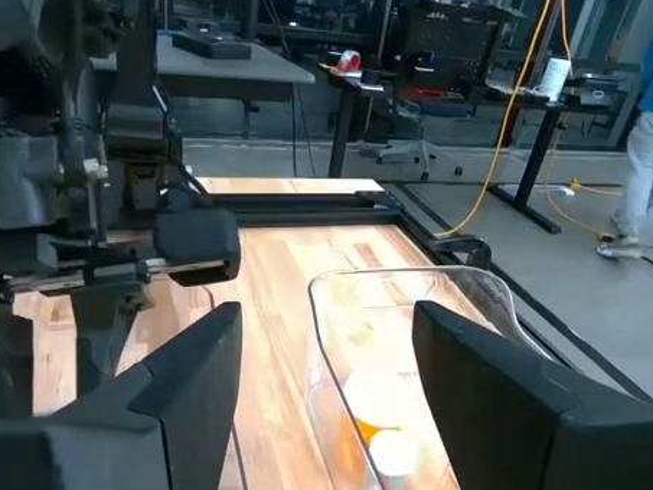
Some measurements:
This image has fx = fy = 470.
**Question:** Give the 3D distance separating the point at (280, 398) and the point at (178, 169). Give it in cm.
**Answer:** about 35 centimetres

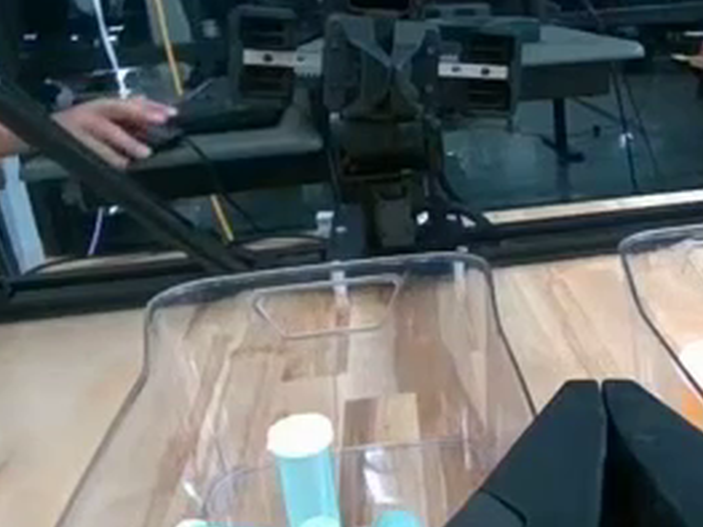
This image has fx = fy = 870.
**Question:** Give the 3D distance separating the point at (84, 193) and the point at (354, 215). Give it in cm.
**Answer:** about 27 centimetres

